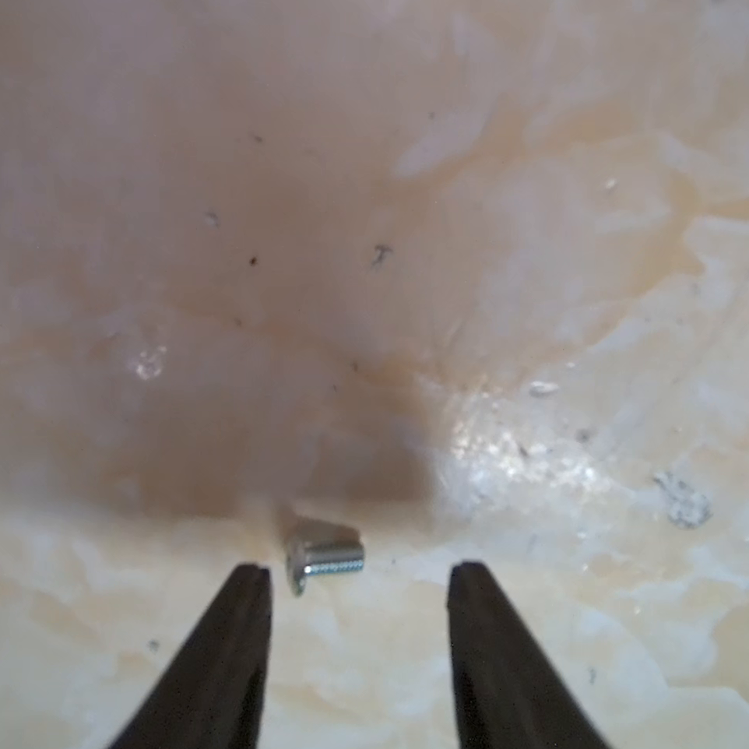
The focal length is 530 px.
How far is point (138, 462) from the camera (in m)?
0.11
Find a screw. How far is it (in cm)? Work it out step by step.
Position in the image: (338, 556)
Edges: (286, 566), (363, 566)
Apparent size = 363 - 286 = 77 px
Actual size ~ 1.6 cm
Depth = focal length * actual size / apparent size = 530 * 1.6 / 77 = 11.0 cm
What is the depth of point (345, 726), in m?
0.13
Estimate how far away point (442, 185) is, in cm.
9.5
